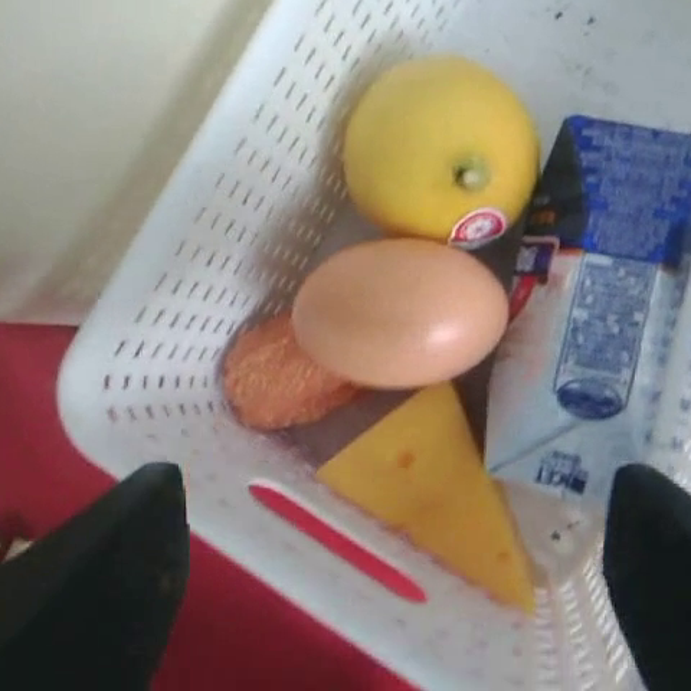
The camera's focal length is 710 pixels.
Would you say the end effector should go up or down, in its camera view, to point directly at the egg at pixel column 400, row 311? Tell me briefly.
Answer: It's up.
